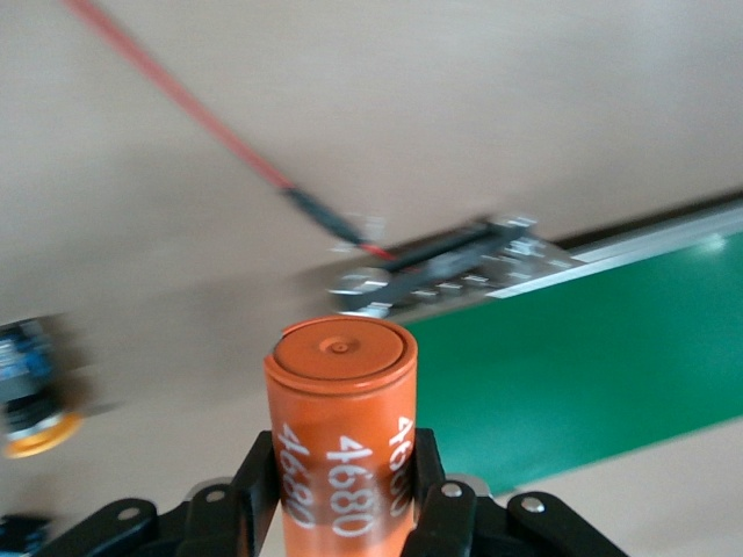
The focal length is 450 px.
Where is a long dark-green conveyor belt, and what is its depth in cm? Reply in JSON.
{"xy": [546, 382], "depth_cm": 27.4}
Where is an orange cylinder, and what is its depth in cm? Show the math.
Pixel: (339, 370)
Endpoints: (273, 436), (413, 436)
Size in the image = 413 − 273 = 140 px
Actual size ≈ 4.0 cm
Depth = focal length × actual size ÷ size in the image = 450 × 4.0 ÷ 140 = 12.9 cm
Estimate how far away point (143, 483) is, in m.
0.340
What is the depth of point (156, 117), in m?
0.246
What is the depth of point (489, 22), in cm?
25.4
